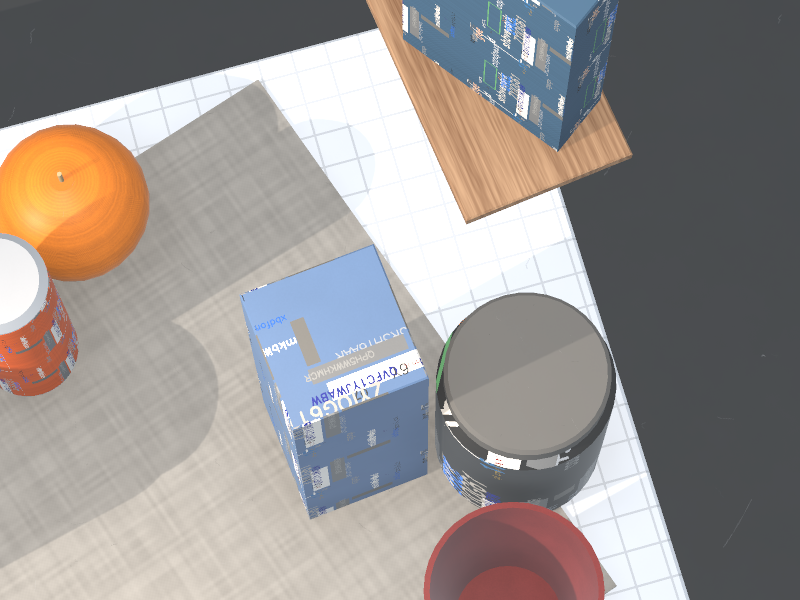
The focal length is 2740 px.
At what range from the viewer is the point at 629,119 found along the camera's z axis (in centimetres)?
249.2

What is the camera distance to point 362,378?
1.264 meters

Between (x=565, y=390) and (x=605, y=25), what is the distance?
0.585 ft

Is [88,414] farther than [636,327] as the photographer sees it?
No

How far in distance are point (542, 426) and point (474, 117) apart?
0.179 meters

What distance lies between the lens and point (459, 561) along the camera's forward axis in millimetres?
1406

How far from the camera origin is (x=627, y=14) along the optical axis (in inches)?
99.24

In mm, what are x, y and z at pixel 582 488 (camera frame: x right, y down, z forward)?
(98, 101, 1465)

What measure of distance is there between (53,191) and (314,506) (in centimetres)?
21.4

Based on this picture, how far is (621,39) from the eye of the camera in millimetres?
2514

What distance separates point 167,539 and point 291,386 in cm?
22.5

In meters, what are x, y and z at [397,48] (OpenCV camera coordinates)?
(-0.001, -0.130, 1.421)

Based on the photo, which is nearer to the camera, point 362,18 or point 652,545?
point 652,545

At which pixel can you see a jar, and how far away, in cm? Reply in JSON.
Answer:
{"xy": [523, 401], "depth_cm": 133.0}

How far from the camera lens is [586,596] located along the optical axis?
1383mm

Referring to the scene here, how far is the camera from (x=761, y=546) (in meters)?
2.384

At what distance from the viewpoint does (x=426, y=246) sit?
1503 millimetres

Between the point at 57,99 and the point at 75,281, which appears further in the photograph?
the point at 57,99
